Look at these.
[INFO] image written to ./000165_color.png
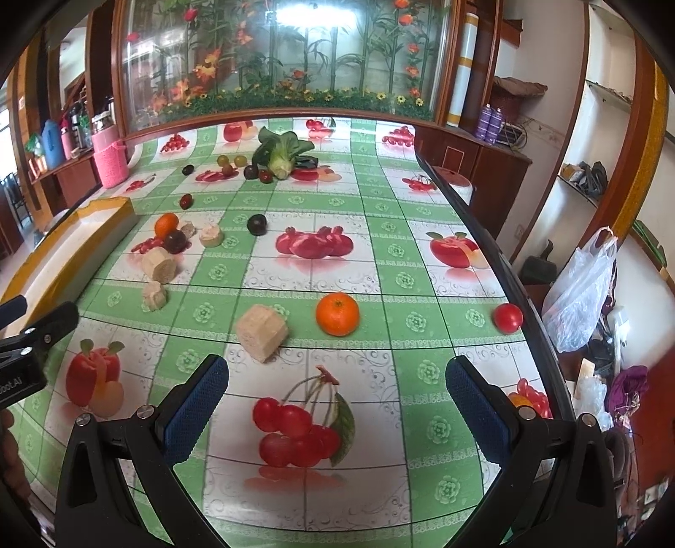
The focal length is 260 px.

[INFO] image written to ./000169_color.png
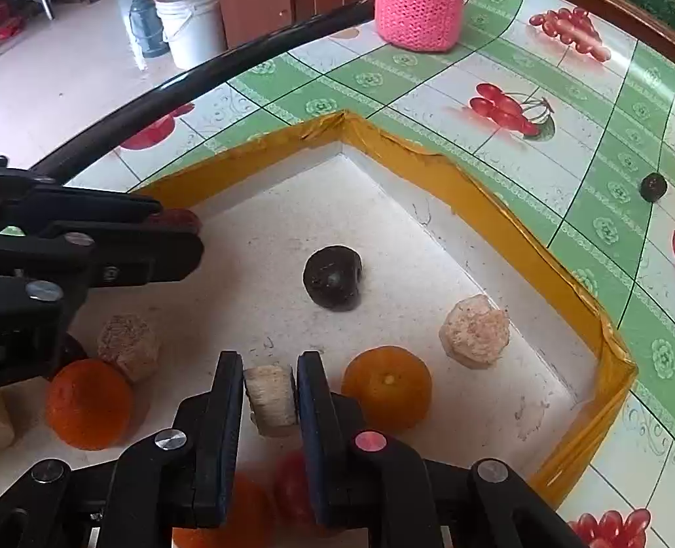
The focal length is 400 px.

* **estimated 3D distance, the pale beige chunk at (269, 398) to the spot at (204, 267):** 9.0 centimeters.
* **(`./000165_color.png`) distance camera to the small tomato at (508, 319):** 20.8 centimeters.
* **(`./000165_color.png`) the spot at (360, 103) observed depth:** 109.3 centimeters.
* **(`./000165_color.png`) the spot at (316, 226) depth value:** 31.6 centimeters.
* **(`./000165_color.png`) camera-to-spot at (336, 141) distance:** 53.3 centimeters.
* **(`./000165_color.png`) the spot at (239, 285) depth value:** 24.0 centimeters.
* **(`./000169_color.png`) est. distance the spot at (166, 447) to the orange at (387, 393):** 7.6 centimeters.
